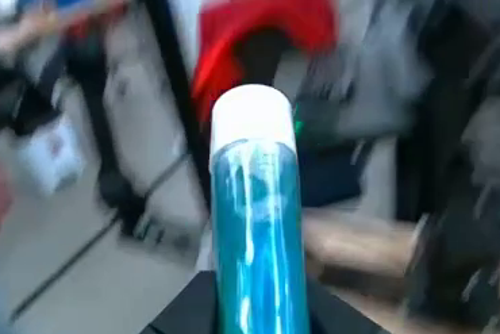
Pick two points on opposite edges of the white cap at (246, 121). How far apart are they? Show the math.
Physical size ≈ 2.0 cm
Edge pixels: (213, 125), (291, 116)
Size in pixels = √((291 − 213)² + (125 − 116)²) = 79 px
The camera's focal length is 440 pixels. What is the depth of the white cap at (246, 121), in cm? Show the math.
Depth = focal length × physical size / size in pixels = 440 × 2.0 / 79 = 11.1 cm
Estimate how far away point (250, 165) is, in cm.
9.9
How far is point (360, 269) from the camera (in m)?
0.72
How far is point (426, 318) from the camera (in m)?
0.63
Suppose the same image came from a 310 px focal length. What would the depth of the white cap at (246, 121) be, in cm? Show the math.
Depth = focal length × physical size / size in pixels = 310 × 2.0 / 79 = 7.8 cm
